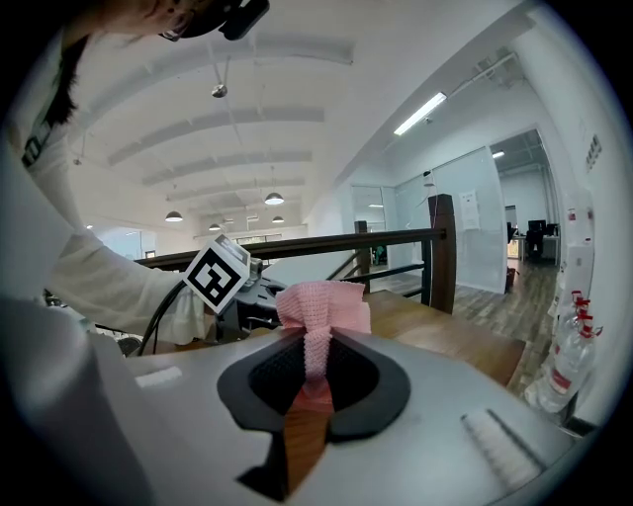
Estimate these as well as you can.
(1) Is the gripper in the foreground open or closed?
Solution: The gripper is closed on a piece of pink fabric.
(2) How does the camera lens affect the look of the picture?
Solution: Wide fisheye distortion with dark corners.
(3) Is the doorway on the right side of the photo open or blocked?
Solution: The doorway is open, with a view into the room beyond.
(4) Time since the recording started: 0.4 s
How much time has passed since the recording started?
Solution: 0.4 s
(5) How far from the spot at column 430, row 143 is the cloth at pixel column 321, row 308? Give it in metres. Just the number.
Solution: 4.12
